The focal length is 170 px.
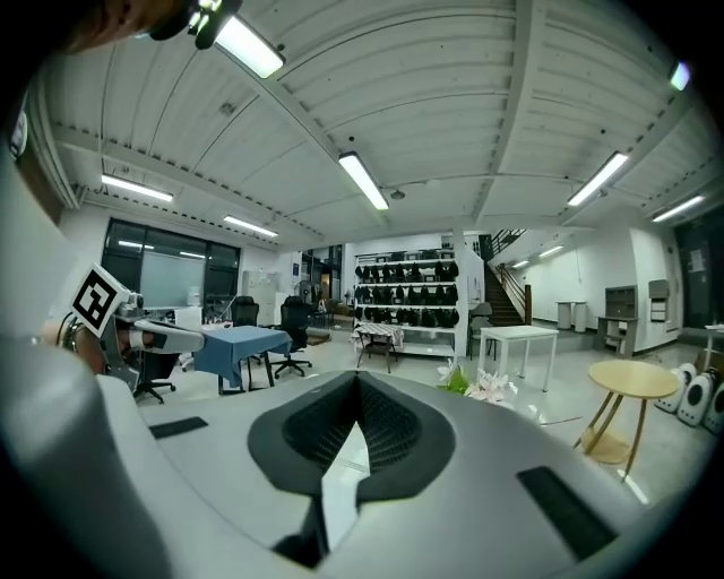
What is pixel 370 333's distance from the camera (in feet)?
8.416

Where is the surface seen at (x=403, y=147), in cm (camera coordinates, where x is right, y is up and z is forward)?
(50.7, 164.5, 165.0)

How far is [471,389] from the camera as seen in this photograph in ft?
1.183

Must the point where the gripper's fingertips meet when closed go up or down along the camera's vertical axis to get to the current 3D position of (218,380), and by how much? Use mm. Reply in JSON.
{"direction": "down", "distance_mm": 998}

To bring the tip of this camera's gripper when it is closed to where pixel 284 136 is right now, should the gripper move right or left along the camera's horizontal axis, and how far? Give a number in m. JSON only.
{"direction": "left", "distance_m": 0.833}

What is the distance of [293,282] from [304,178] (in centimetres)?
386.5

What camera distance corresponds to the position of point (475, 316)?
10.543 ft

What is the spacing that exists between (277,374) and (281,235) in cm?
366.7

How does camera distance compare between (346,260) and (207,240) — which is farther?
(346,260)

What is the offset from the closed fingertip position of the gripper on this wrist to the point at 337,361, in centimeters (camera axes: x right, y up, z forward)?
(-40.0, -128.9, 281.1)

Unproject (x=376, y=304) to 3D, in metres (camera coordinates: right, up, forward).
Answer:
(0.319, -0.357, 3.396)

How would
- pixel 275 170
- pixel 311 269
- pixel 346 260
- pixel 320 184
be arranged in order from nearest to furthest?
pixel 275 170
pixel 320 184
pixel 311 269
pixel 346 260

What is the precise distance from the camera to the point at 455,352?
2.839 metres

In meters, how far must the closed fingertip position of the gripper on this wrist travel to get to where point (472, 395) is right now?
0.427

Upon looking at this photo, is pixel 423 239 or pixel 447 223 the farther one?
pixel 423 239

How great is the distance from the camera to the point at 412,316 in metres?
3.098

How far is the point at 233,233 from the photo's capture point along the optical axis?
3.962 meters

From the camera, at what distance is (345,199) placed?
9.318 ft

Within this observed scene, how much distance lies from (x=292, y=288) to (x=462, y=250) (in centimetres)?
496.3

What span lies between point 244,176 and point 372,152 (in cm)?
190.6

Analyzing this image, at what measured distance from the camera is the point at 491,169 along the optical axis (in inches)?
65.76

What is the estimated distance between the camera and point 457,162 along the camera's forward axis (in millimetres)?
1750

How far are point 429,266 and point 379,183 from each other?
176.0 cm

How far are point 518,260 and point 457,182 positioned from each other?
3.626 meters

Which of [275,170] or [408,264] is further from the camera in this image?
[408,264]

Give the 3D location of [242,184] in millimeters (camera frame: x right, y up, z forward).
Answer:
(-1894, 1649, 2186)

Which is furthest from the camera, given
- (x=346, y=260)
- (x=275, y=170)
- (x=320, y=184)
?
(x=346, y=260)
